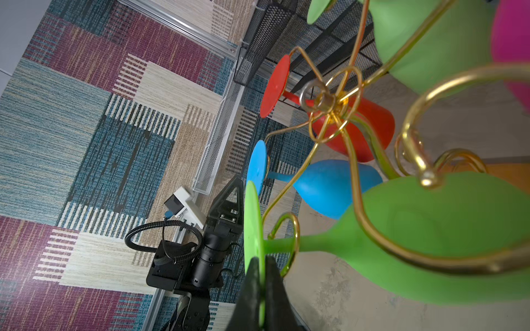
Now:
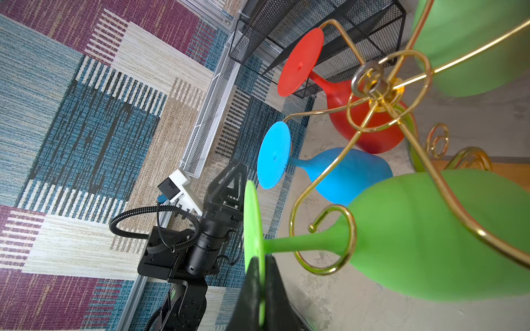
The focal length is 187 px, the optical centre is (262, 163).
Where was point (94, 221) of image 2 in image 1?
[119, 237]
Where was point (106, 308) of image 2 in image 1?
[128, 321]
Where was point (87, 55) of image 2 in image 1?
[114, 93]
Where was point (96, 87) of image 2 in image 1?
[121, 119]
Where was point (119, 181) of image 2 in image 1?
[139, 200]
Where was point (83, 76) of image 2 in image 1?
[111, 111]
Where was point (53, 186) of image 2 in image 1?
[85, 207]
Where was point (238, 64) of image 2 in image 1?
[242, 87]
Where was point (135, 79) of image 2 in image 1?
[153, 109]
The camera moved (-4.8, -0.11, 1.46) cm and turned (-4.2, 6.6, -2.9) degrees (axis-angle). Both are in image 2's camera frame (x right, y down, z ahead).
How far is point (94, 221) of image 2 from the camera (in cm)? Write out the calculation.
Match in image 1: (119, 237)
Lens distortion: small
Corrected for the turn = (119, 237) rotated by (4.2, -6.6, 2.9) degrees = (82, 220)
Parallax in x = 82 - 94 = -12 px
Pixels from centre = 82 - 262 = -180 px
Depth = (focal length · move right - pixels from centre · move ahead) / parallax = (187 · (-4.8) - (-180) · 1.46) / (-12) = (-897.6 - (-262.8)) / (-12) = -634.8 / (-12) = 52.9 cm
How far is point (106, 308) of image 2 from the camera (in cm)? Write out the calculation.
Match in image 1: (128, 321)
Lens distortion: small, but non-square pixels can throw off triangulation
Depth ≈ 54.2 cm
